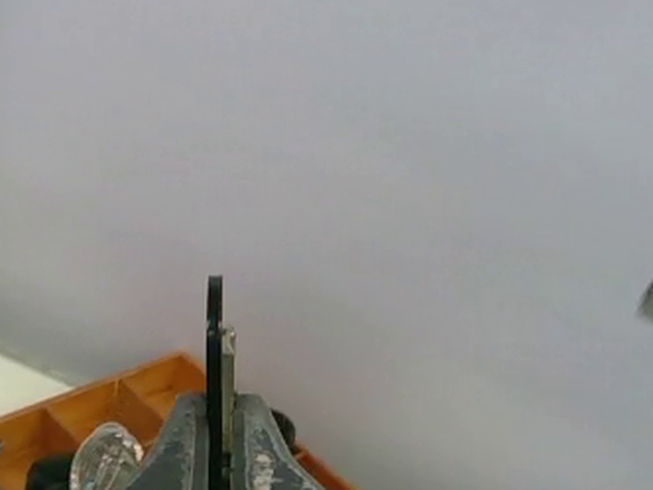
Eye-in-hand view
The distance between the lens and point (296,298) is 72.2 centimetres.
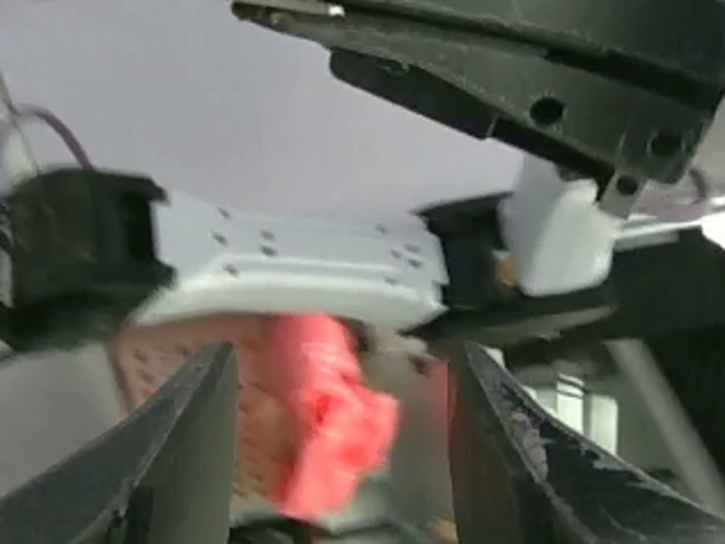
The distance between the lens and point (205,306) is 48.1 centimetres.
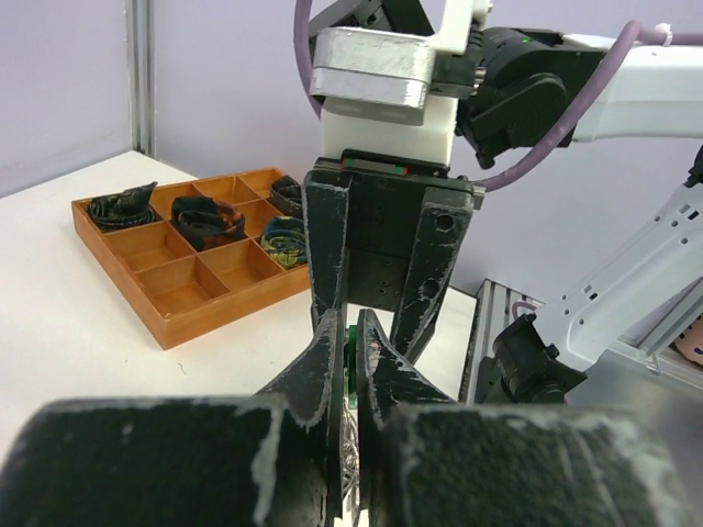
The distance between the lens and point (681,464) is 55.0 centimetres.
